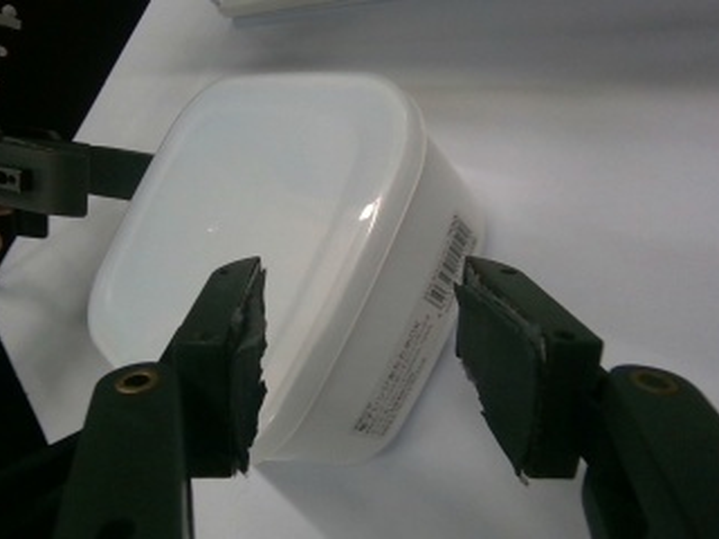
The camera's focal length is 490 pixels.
1. What's the camera depth reading for the point at (544,198)?
The camera is 0.166 m from the point at (544,198).
2. What's farther from the viewpoint: the point at (115,351) or the point at (715,263)?
My answer is the point at (115,351).
3. Find the difference in distance from the camera, the point at (64,293) versus the point at (234,373).
It's 0.274 m farther away.
4. Check: the point at (688,216) nearer than 0.069 m to camera? (Y/N)
N.
5. Distance of the point at (281,463) from the lens?
I'd estimate 0.187 m.
